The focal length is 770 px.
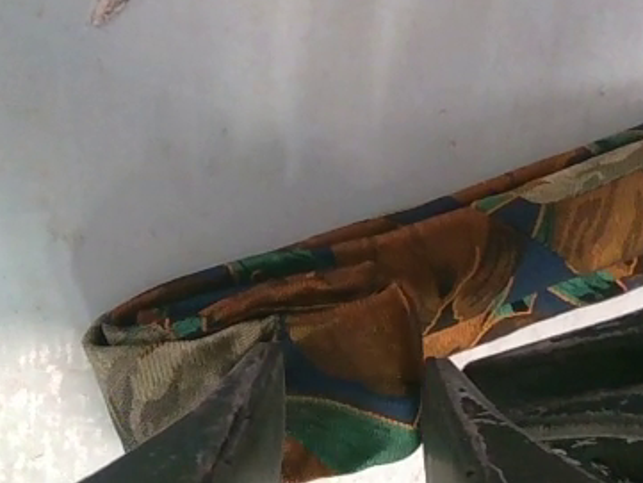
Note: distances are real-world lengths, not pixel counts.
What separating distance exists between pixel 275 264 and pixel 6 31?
0.07m

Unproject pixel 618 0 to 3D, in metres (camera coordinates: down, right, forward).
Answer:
(-0.059, 0.073, 0.187)

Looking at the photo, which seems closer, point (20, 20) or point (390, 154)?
point (20, 20)

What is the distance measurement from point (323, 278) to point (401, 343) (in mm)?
22

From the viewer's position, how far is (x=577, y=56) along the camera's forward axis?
7.39 inches

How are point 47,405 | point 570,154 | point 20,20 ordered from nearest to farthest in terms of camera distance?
point 20,20, point 47,405, point 570,154

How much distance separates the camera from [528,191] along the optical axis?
0.588ft

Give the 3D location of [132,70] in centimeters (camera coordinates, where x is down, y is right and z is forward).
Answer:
(-3.2, -3.5, 14.6)

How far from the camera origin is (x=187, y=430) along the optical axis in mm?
108

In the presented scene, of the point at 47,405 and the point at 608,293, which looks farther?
the point at 608,293

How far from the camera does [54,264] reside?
151mm

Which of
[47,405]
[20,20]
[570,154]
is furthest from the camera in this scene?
[570,154]

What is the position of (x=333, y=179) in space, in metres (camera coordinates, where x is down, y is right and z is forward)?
(-0.014, 0.003, 0.171)

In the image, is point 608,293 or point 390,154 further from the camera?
point 608,293

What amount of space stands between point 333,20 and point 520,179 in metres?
0.06

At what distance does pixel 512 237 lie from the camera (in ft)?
0.58

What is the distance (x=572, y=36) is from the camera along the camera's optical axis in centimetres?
18.5

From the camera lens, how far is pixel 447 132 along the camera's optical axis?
179mm

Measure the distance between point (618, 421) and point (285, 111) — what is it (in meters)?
0.09

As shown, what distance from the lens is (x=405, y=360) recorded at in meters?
0.15

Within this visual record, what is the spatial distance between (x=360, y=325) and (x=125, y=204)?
0.170 feet

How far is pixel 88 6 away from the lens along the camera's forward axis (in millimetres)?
139

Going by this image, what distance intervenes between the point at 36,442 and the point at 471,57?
0.416 ft
